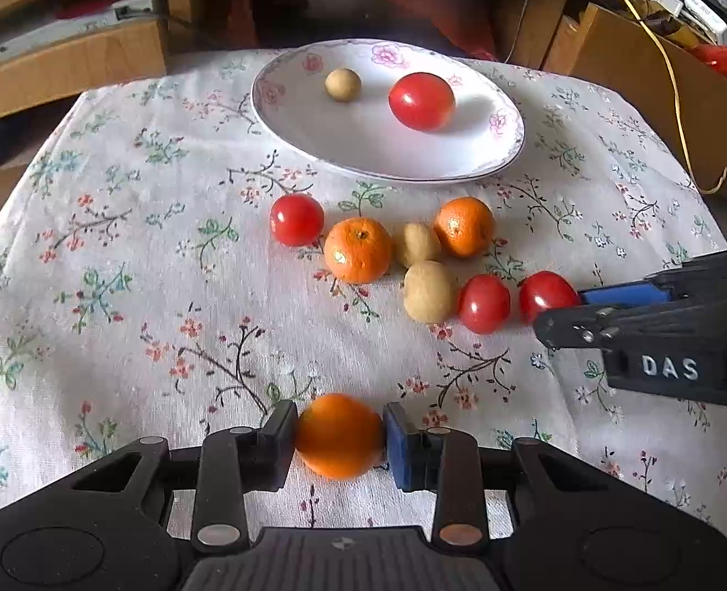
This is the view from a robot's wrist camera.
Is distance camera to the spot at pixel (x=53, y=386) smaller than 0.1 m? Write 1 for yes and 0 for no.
0
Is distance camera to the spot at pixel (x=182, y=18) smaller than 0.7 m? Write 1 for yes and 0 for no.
1
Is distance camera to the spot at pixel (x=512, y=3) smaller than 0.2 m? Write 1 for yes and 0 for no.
0
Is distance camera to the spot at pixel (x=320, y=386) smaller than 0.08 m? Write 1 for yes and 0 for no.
0
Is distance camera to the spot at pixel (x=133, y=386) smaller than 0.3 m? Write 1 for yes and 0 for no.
1
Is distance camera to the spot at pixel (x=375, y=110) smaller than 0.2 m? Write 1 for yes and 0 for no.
0
